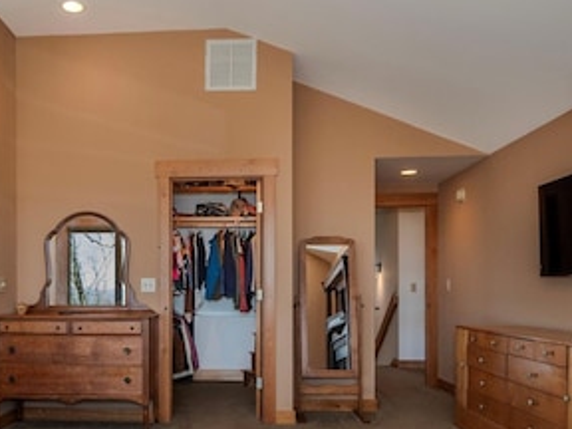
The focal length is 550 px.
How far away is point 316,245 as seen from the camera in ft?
16.0

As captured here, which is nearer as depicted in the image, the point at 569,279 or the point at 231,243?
the point at 569,279

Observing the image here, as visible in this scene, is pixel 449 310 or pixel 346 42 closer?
pixel 346 42

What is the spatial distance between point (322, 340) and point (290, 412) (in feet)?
2.44

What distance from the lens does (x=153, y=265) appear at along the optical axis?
4.35 m

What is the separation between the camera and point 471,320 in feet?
17.7

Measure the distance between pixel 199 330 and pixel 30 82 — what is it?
316 cm

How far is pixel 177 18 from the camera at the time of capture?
4424mm

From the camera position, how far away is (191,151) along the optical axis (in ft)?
14.7

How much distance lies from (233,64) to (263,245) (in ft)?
4.85

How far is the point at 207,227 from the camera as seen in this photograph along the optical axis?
588 cm

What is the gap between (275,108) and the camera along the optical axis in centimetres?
462

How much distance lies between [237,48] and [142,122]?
96 cm

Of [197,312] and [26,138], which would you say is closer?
[26,138]

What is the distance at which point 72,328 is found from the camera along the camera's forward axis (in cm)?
380

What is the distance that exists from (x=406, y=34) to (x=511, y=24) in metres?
0.69

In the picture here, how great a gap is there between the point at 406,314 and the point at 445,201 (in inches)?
73.0

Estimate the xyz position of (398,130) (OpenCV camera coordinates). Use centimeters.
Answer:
(95, -72, 532)

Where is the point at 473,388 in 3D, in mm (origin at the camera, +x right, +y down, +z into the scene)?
(1319, 1271, 4100)

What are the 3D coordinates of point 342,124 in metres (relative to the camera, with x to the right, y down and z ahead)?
(0.46, -0.78, 5.28)

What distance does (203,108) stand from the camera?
455cm
